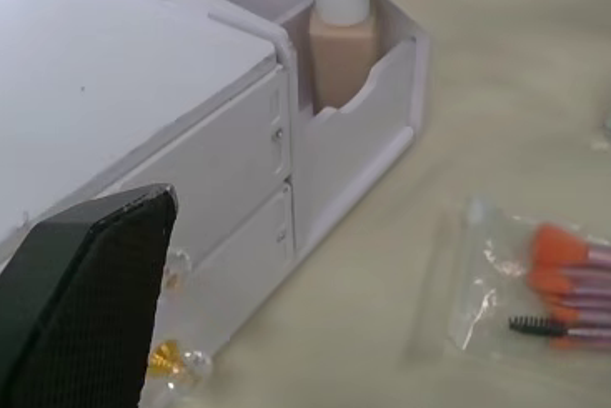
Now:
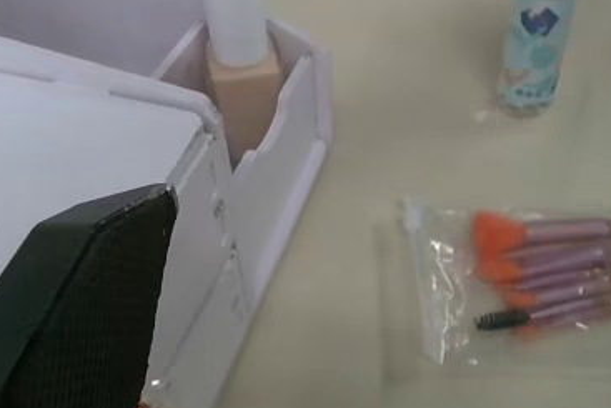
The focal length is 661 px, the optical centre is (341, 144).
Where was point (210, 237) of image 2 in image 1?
[265, 160]
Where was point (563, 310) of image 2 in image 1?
[605, 334]
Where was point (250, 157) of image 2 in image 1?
[329, 112]
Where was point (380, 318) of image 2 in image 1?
[418, 295]
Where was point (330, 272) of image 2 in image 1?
[384, 244]
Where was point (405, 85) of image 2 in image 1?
[511, 98]
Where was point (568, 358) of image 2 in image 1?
[595, 380]
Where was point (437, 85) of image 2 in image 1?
[543, 104]
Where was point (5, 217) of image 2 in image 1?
[93, 87]
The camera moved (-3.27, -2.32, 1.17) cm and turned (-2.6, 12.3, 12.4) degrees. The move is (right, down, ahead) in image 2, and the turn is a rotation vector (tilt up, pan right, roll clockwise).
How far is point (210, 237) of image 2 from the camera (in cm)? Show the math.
Same point in image 1: (265, 160)
Lens distortion: small
With the camera's turn undone = (265, 160) rotated by (2.6, -12.3, -12.4) degrees = (119, 163)
Disparity in x = 119 − 210 = -91 px
Pixels from centre = 119 − 341 = -222 px
Depth = (focal length × move right − pixels from centre × move ahead) ÷ disparity = (661 × (-3.27) − (-222) × 1.17) ÷ (-91) = (-2161.47 − (-259.74)) ÷ (-91) = -1901.73 ÷ (-91) = 20.9 cm
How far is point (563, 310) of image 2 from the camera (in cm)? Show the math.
Same point in image 1: (605, 334)
Lens distortion: small
With the camera's turn undone = (605, 334) rotated by (2.6, -12.3, -12.4) degrees = (479, 249)
Disparity in x = 479 − 563 = -84 px
Pixels from centre = 479 − 341 = 138 px
Depth = (focal length × move right − pixels from centre × move ahead) ÷ disparity = (661 × (-3.27) − 138 × 1.17) ÷ (-84) = (-2161.47 − 161.46) ÷ (-84) = -2322.93 ÷ (-84) = 27.7 cm
